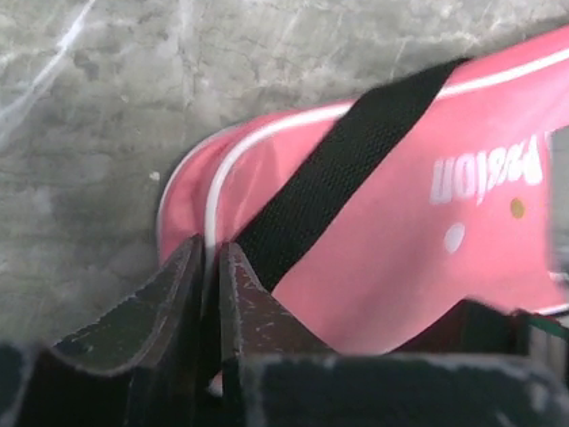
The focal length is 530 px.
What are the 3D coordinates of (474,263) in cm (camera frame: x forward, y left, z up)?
(22.0, -7.5, -2.0)

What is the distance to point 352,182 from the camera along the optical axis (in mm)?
183

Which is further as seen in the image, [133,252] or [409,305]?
[409,305]

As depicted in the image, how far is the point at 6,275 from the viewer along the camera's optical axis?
0.483 ft

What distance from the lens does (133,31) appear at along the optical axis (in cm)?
14.7

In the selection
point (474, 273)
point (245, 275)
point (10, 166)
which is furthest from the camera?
point (474, 273)

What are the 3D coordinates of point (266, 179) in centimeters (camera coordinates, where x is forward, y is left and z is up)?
(17.0, 0.6, 1.1)

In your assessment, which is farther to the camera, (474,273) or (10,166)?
(474,273)

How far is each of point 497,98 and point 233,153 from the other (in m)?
0.113

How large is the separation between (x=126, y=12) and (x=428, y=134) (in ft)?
0.379

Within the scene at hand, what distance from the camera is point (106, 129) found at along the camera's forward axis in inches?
5.94

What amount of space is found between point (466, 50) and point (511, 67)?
0.063ft

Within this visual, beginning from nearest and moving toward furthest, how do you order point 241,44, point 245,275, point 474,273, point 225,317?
point 225,317
point 245,275
point 241,44
point 474,273

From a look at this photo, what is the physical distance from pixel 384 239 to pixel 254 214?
54 millimetres

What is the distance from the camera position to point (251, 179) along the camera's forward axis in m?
0.167

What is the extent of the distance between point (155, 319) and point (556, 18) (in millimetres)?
240

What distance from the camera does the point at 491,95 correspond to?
0.210 metres

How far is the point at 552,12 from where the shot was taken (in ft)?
0.804

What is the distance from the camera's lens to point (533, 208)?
0.747 feet

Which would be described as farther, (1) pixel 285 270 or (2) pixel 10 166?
(1) pixel 285 270

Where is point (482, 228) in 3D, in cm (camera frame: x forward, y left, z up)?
(21.9, -7.8, -0.6)

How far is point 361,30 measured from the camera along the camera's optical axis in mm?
191

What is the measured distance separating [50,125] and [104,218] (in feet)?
0.108
